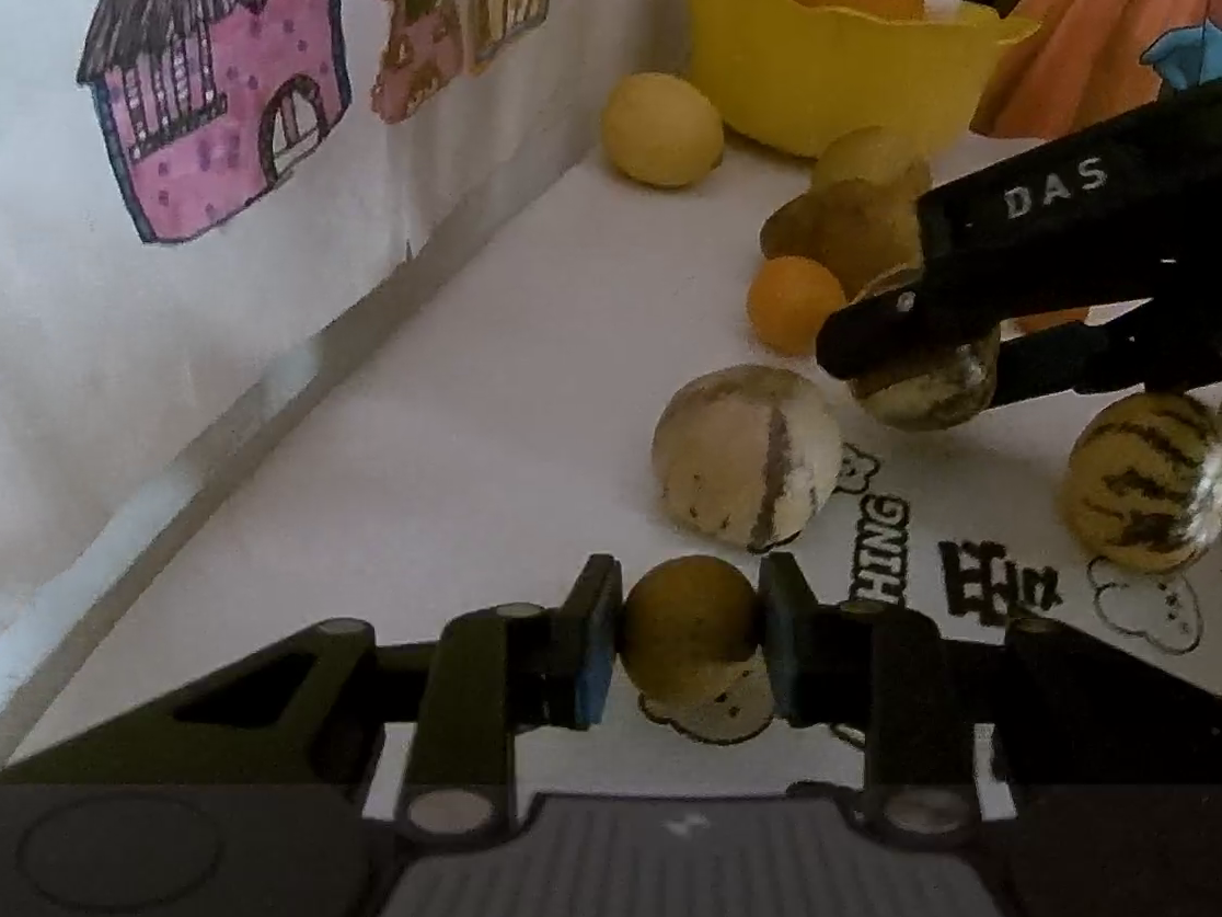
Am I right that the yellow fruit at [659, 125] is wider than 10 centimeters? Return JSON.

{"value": false}

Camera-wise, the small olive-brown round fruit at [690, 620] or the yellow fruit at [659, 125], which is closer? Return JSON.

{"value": "small olive-brown round fruit"}

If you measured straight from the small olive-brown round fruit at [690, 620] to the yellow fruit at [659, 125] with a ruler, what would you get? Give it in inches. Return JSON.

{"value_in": 11.2}

